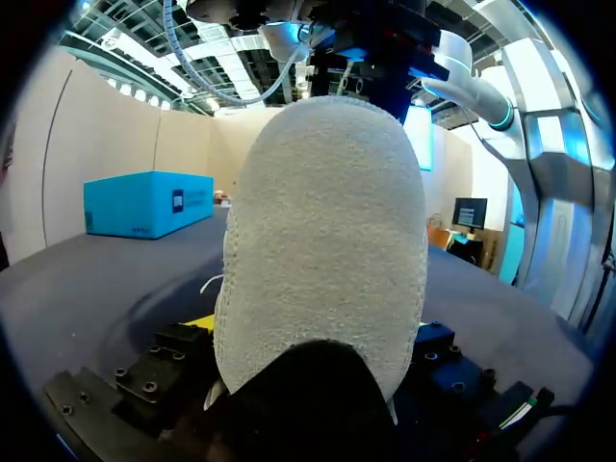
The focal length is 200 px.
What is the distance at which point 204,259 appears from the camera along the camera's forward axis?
0.898 ft

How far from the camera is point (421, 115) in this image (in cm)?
148.1

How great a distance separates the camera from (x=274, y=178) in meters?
0.06

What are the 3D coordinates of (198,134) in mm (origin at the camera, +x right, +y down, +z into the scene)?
(-1391, -1316, 2134)

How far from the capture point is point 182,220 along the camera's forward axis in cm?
45.0

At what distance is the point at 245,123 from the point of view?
7.408 feet

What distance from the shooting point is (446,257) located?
35.1 centimetres

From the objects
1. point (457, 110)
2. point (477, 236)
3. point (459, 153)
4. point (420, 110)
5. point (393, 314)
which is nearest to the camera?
point (393, 314)

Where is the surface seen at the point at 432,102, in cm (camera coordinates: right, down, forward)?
(327.9, -346.0, 366.9)

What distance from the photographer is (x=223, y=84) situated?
13.380 ft

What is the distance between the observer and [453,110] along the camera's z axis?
10.715 feet

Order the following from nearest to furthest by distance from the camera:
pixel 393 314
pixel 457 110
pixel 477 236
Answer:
pixel 393 314
pixel 477 236
pixel 457 110

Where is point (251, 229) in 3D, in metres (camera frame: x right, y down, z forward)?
(-0.017, -0.002, 0.061)

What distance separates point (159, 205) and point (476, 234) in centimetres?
290.9

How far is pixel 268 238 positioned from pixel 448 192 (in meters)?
2.77

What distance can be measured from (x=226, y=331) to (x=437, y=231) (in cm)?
187.8

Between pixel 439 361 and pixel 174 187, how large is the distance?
1.713 ft

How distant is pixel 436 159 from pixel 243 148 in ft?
7.87

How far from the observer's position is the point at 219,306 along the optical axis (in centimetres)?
6.5

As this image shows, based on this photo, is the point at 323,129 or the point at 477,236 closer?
the point at 323,129

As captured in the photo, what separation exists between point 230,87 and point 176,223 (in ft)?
19.54

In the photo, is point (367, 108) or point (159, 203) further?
point (159, 203)

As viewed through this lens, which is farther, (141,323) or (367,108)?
(141,323)
